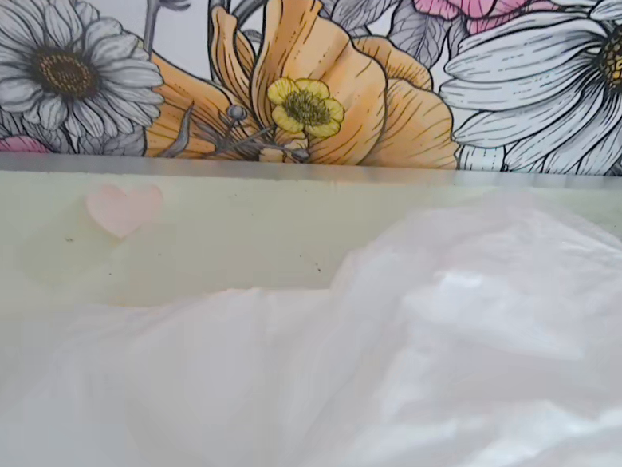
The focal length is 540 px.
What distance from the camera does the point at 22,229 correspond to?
44.7 cm

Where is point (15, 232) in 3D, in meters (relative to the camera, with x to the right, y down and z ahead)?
(-0.201, 0.002, 0.445)

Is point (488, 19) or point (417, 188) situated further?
point (417, 188)

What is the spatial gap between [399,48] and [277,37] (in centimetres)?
8.6

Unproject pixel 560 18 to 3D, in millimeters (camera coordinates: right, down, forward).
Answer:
(180, -146, 368)

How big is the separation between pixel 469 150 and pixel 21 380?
36.8 cm

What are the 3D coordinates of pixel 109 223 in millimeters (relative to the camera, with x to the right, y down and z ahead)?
(-142, -5, 447)

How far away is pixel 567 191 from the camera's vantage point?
0.45 meters

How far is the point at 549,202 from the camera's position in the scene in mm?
448

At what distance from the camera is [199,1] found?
1.285 feet

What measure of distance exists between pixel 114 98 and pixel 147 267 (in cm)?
12.7

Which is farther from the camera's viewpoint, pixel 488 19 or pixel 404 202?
pixel 404 202

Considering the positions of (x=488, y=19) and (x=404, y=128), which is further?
(x=404, y=128)

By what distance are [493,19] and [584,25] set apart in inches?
2.72

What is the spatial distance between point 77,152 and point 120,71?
0.326ft

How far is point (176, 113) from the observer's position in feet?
1.54

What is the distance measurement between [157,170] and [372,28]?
0.693 ft

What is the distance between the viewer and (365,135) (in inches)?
18.57

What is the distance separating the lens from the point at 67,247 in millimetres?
438

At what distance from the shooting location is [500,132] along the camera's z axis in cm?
45.7

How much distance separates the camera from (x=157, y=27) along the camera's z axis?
0.41m
